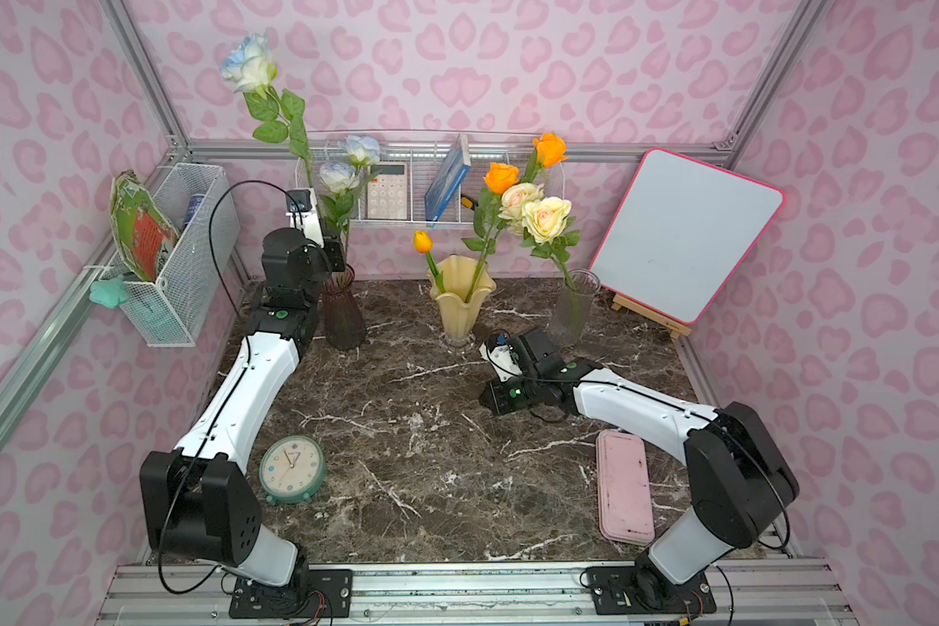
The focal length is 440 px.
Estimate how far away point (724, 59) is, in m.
0.851
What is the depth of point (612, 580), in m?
0.757
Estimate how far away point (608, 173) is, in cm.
103.9
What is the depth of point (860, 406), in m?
0.726
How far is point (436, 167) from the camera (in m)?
0.978
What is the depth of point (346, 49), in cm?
83.9
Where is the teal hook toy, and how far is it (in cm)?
(110, 293), 63.7 cm
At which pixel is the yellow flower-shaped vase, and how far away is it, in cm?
(457, 313), 94.0 cm
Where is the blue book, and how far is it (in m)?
(445, 186), 0.913 m
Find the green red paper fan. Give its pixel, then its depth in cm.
(143, 233), 76.9 cm
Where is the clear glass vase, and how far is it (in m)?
(580, 285), 1.004 m
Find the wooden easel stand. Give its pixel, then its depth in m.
(675, 329), 1.080 m
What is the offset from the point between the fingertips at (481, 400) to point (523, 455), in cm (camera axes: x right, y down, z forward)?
8.7, 11.6, 1.5
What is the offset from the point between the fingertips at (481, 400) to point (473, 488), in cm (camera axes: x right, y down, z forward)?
-1.9, 16.7, -2.8
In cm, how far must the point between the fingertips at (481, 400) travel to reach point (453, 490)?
18.4
